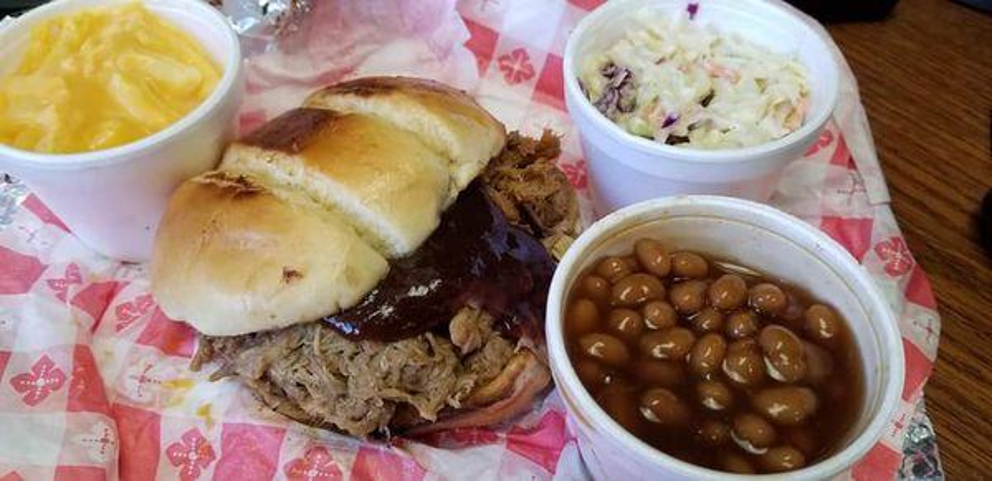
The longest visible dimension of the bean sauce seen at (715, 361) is 8cm.
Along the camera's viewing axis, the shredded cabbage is 42cm out.
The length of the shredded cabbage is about 7cm.
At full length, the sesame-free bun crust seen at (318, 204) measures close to 11cm.
